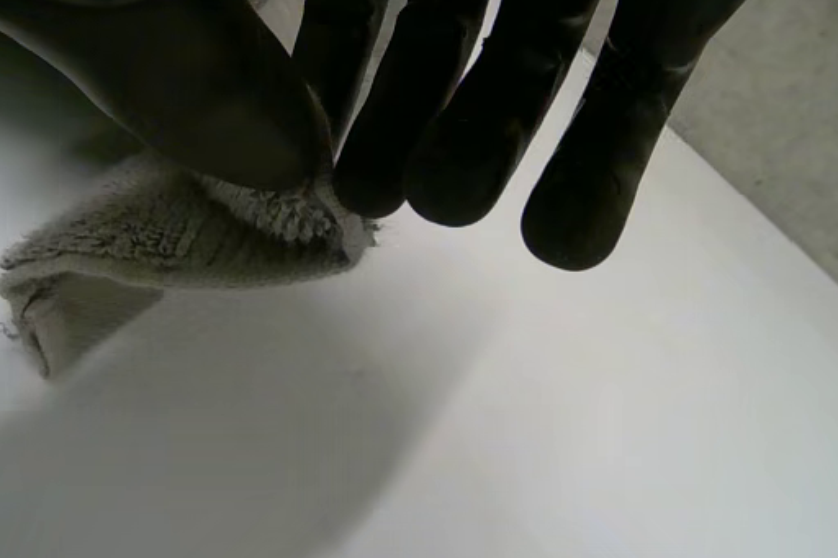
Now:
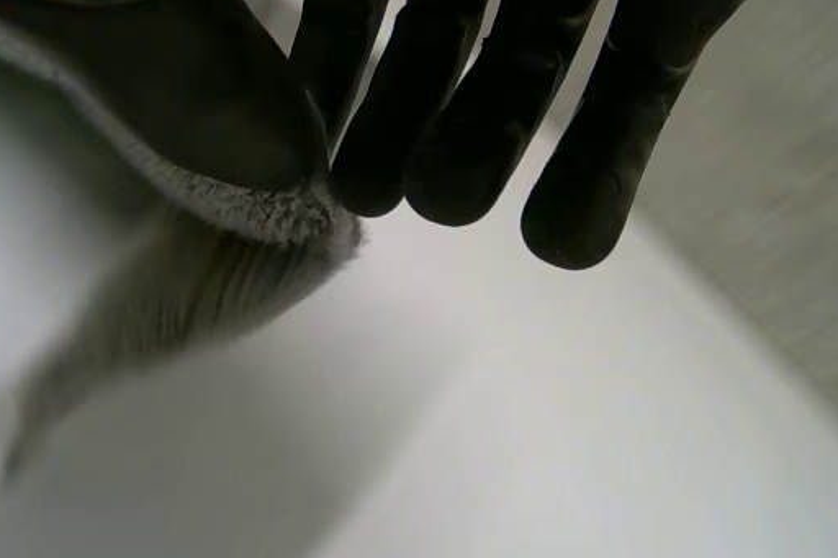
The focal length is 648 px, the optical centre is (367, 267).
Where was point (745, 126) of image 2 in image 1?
[824, 46]
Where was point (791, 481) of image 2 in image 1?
out of view
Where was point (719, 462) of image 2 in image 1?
[809, 397]
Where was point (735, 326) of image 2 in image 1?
[813, 262]
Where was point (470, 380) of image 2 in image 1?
[551, 307]
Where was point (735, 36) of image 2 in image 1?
out of view
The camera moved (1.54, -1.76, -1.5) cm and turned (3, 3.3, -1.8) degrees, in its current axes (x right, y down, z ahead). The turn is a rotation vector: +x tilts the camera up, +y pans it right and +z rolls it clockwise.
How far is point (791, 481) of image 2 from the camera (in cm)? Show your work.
Same point in image 1: out of view, so can't triangulate
Depth ≈ 45.0 cm
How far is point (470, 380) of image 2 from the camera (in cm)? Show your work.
Same point in image 1: (551, 307)
Lens distortion: small
Corrected for the turn = (551, 307) rotated by (-3, -3.3, 1.8) degrees = (510, 346)
Disparity in x = 510 − 470 = 40 px
Pixels from centre = 510 − 367 = 143 px
Depth = (focal length × move right − pixels from centre × move ahead) ÷ disparity = (648 × 1.54 − 143 × (-1.5)) ÷ 40 = (997.92 − (-214.5)) ÷ 40 = 1212.42 ÷ 40 = 30.3 cm
